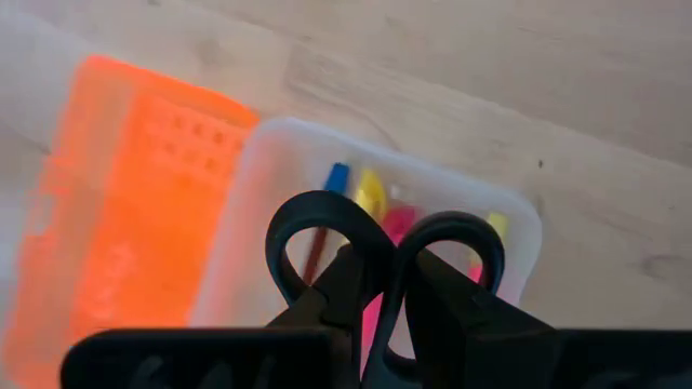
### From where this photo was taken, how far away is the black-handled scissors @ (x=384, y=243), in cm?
9.4 cm.

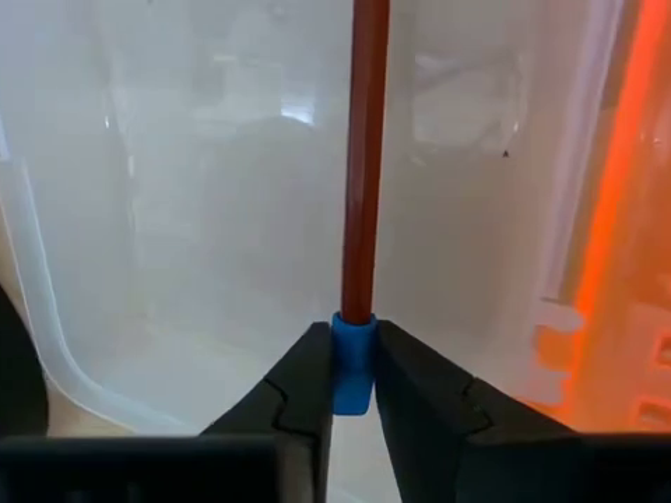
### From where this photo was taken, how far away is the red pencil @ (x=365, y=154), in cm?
8.7 cm.

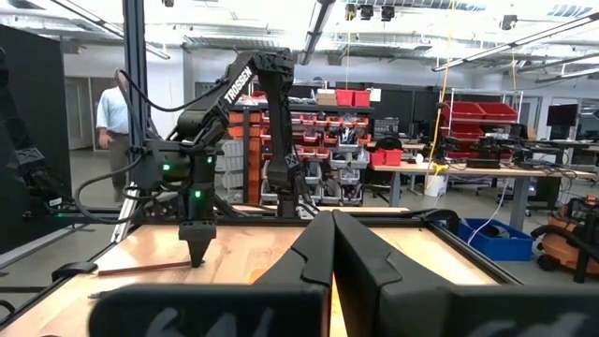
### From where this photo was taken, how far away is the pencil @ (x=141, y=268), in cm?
52.3 cm.

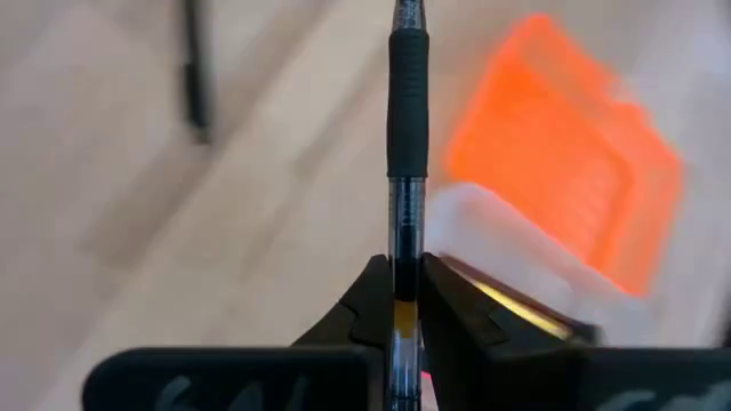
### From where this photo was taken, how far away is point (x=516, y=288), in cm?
28.1 cm.

